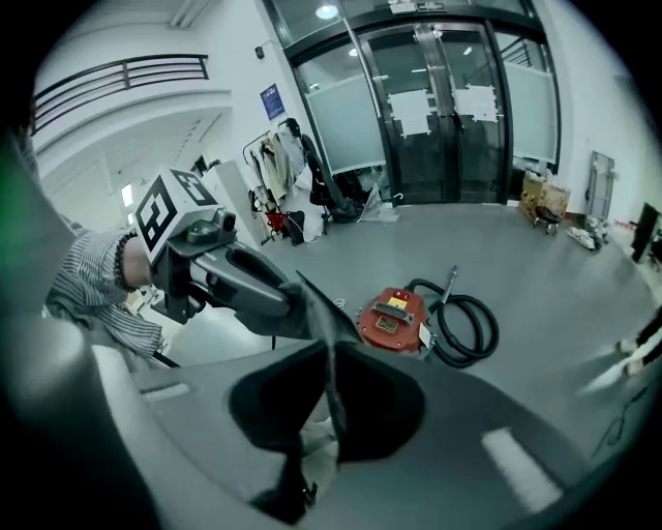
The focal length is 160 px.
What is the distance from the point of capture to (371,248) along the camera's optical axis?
155.7 cm

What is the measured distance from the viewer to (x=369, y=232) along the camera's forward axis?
5.997 ft

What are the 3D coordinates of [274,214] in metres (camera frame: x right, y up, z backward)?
(-0.894, 0.757, -2.303)

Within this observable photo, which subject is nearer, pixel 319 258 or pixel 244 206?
pixel 319 258

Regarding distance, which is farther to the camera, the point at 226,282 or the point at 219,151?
the point at 219,151

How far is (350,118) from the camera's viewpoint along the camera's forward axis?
1639mm

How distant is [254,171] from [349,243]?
1724 mm

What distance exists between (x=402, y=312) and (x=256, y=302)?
45.6 cm

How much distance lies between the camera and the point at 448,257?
116.5 centimetres

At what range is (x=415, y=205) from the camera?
6.870 ft

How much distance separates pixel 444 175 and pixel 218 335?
319.7cm

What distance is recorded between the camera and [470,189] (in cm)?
165.4

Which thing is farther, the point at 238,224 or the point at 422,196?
the point at 238,224

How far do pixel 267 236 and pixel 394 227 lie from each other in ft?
7.348

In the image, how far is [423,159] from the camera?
1.678 m

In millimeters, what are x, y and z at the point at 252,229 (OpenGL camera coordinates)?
(-1470, 632, -2696)

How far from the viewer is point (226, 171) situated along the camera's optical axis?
6.982 feet

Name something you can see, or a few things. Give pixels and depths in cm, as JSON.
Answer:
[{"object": "vacuum cleaner", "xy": [393, 319], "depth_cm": 47.3}]
